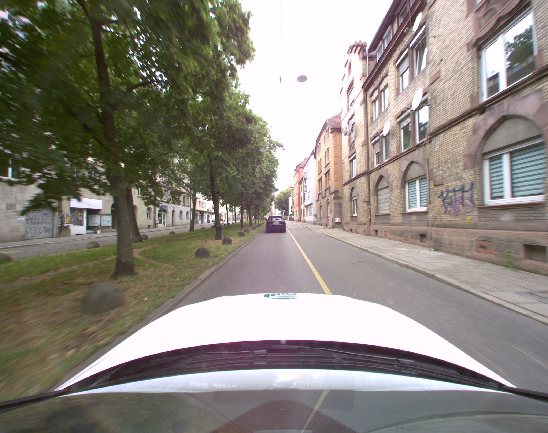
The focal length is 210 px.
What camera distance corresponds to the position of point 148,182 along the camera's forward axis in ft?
21.3

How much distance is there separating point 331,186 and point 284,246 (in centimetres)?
1610

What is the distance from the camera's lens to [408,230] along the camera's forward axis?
10.6 m

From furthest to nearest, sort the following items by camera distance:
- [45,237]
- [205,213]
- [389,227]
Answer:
1. [205,213]
2. [45,237]
3. [389,227]

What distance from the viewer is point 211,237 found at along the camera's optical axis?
13.5 metres

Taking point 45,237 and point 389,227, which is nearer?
point 389,227

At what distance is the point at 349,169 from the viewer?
729 inches

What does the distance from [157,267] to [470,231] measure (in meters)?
9.86

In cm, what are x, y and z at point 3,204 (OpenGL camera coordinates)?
(-1841, 73, -1375)

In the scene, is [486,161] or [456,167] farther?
[456,167]

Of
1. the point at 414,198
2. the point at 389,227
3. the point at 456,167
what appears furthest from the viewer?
the point at 389,227

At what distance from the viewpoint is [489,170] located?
6.59 m

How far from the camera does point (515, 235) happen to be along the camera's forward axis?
5.52 metres

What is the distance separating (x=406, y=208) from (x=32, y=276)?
1456 cm

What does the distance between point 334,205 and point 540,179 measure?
19.1 m

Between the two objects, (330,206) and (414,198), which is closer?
(414,198)

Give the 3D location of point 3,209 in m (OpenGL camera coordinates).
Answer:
(-18.47, 0.37, -13.80)

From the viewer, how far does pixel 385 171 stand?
12.8 m

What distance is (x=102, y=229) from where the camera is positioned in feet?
69.9

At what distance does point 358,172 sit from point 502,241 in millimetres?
11410

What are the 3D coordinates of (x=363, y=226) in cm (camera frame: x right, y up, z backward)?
(646, -84, -1547)

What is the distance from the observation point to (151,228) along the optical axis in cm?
3004

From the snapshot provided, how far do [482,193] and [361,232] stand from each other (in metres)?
9.40
